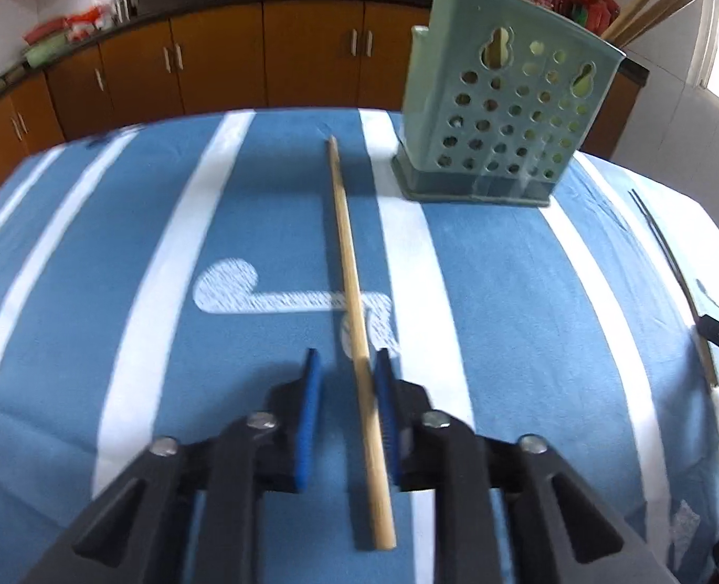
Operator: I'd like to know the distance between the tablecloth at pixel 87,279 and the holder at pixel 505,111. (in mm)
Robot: roughly 264 mm
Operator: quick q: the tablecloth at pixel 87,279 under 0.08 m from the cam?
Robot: No
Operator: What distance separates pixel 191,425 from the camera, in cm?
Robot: It's roughly 11 cm from the lens.
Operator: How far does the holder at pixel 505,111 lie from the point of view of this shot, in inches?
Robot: The holder at pixel 505,111 sits about 6 in away.
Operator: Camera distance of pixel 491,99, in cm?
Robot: Close to 15 cm.
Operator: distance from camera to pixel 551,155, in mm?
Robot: It's about 180 mm away.
